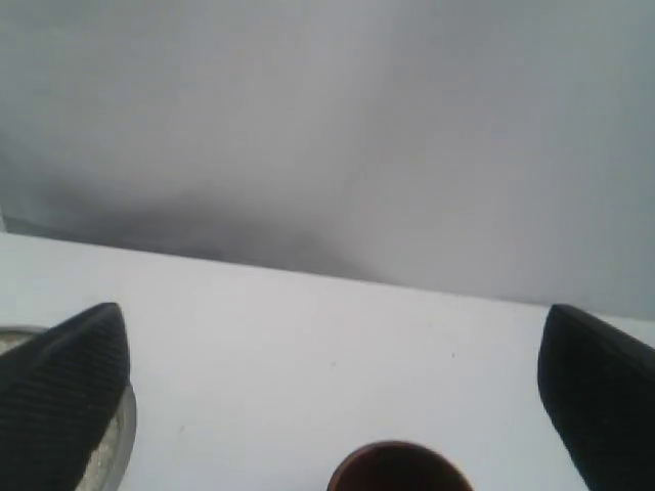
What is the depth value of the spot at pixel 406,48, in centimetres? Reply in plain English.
From the lens, the spot at pixel 406,48 is about 41.3 centimetres away.
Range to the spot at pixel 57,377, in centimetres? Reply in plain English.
The camera is separated from the spot at pixel 57,377 by 8.0 centimetres.
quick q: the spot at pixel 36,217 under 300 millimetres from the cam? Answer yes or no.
no
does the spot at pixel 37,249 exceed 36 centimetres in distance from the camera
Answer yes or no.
yes
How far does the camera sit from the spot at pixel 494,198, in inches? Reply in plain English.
The spot at pixel 494,198 has a depth from the camera of 17.7 inches.
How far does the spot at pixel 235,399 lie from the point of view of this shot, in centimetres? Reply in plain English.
In camera coordinates, the spot at pixel 235,399 has a depth of 37.0 centimetres.
